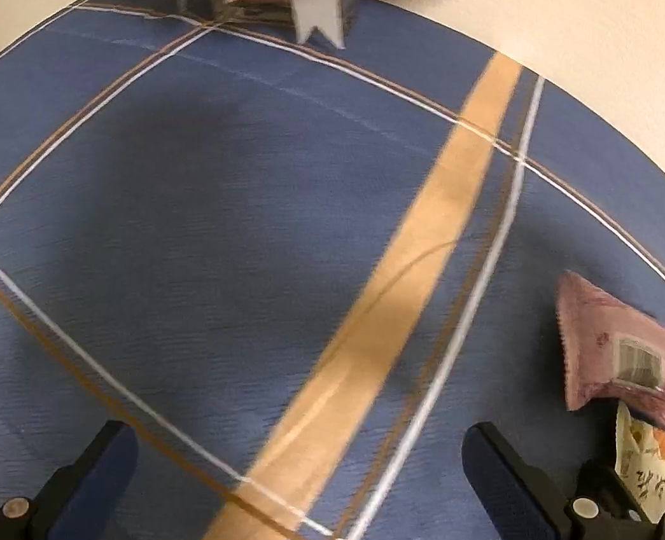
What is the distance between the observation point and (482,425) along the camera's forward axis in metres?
0.10

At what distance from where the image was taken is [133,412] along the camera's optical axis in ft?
0.40

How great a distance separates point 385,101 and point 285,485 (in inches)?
8.26

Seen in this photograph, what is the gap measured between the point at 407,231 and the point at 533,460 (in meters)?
0.12

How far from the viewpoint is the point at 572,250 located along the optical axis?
0.19m

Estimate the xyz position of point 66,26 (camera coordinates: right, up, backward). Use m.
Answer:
(-0.235, 0.238, -0.249)

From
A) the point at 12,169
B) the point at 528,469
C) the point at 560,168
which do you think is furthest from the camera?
the point at 560,168

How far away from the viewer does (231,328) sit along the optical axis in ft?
0.47

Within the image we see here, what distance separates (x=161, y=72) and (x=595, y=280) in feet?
0.95

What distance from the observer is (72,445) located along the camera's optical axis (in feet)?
0.37

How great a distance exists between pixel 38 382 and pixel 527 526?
0.17 metres

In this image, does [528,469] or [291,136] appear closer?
[528,469]

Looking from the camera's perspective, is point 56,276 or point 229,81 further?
point 229,81

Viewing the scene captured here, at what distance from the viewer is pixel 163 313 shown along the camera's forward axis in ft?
0.47

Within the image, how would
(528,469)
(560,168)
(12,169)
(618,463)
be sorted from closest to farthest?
(528,469) → (618,463) → (12,169) → (560,168)

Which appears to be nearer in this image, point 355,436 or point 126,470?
point 126,470

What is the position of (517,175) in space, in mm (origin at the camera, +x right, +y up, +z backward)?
(110, 58, -210)

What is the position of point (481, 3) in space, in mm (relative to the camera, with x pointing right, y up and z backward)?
(135, 239, -271)

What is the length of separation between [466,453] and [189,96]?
0.732 feet

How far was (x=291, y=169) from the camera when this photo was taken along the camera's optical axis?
18.4 cm

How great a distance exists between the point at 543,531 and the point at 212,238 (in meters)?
0.15

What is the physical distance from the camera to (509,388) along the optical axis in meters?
0.15

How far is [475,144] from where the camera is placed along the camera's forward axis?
21.6cm
